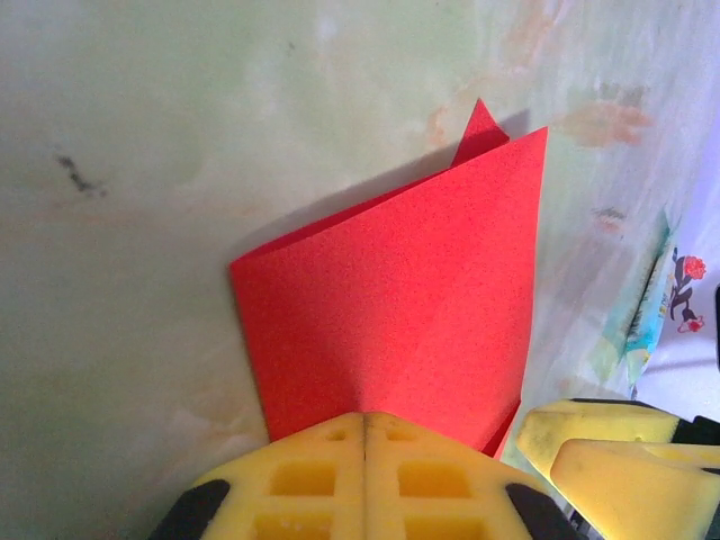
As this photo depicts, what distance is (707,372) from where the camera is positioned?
58.0 centimetres

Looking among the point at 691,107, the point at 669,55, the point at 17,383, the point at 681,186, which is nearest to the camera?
the point at 17,383

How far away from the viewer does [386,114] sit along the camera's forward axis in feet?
0.256

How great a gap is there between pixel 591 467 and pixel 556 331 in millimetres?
79

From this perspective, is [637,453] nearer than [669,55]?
Yes

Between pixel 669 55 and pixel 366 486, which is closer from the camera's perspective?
pixel 366 486

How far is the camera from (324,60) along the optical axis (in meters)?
0.065

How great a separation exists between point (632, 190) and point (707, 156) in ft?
1.306

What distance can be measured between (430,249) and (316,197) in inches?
1.35

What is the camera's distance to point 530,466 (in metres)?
0.230

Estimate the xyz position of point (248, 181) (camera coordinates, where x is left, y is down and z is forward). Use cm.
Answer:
(1.5, -1.2, 6.0)

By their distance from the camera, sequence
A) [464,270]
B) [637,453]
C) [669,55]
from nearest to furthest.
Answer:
[464,270] → [637,453] → [669,55]

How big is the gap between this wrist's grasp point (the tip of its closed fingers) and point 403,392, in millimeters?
12

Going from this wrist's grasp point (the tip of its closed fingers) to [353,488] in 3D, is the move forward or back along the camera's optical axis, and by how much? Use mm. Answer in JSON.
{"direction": "back", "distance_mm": 33}

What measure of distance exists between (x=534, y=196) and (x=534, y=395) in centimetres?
11.2

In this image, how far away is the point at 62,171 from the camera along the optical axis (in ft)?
0.144

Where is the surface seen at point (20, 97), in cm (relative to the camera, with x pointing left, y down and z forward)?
(3.1, -1.6, 4.0)

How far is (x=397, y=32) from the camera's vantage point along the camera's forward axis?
0.075 meters

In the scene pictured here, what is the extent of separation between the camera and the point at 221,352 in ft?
0.211

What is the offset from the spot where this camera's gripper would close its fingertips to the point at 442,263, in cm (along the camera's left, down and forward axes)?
(-1.8, -3.1, 0.6)

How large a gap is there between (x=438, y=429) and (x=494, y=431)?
51 millimetres

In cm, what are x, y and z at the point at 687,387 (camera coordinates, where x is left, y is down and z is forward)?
(-44.8, 16.1, 59.8)

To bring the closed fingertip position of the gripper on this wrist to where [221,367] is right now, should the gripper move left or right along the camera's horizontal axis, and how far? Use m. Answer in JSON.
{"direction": "left", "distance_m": 0.022}

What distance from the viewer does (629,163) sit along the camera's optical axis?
23.1 centimetres

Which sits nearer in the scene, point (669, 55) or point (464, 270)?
point (464, 270)

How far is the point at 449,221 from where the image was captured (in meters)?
0.098

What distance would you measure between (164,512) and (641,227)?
0.346m
